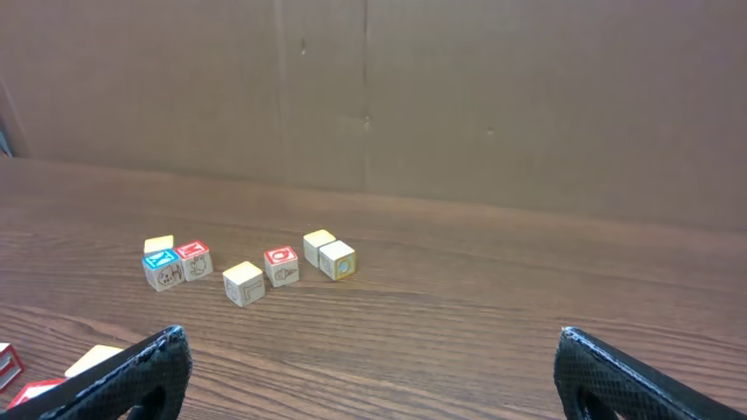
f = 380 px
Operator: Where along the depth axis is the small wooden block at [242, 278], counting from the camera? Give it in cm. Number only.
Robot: 37.9
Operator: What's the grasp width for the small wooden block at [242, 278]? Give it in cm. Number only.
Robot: 3.9
